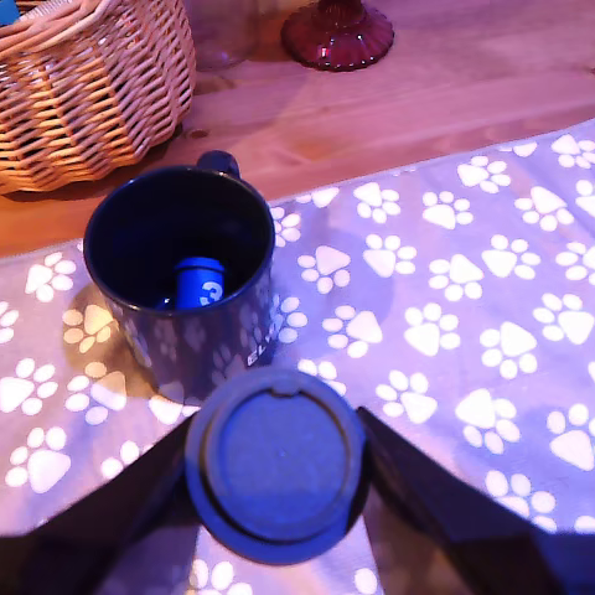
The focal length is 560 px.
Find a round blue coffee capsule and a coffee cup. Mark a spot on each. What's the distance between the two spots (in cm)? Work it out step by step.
Round blue coffee capsule: pixel (273, 455), depth ~ 10.3 cm
Coffee cup: pixel (180, 341), depth ~ 23.7 cm
Offset across the image ~ 3.7 cm
Depth offset = 23.7 - 10.3 = 13.4 cm
Distance = sqrt(offset across the image**2 + depth offset**2) = sqrt(3.7**2 + 13.4**2) = 13.9 cm
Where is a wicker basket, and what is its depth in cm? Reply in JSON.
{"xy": [27, 87], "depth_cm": 29.7}
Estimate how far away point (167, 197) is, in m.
0.269
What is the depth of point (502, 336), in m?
0.310
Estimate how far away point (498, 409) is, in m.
0.287
